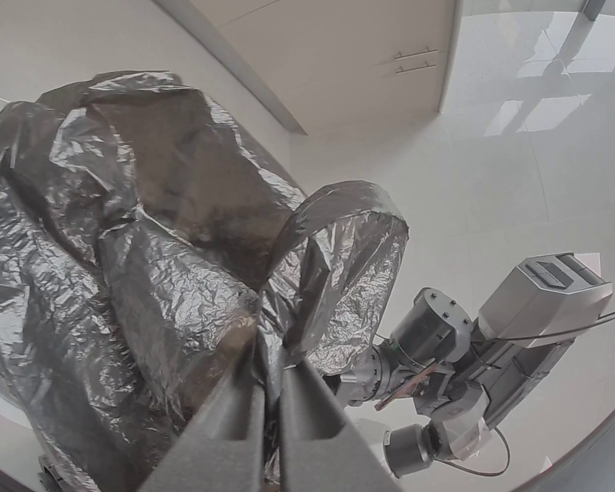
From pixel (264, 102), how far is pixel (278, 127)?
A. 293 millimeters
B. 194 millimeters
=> B
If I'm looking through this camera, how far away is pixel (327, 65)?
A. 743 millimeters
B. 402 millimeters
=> A
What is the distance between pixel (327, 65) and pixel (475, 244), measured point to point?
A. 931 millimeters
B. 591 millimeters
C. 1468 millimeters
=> A
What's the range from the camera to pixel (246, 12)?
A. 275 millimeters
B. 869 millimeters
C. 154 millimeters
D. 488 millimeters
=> D
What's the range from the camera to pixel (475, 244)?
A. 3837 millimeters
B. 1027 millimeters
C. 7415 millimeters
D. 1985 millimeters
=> B
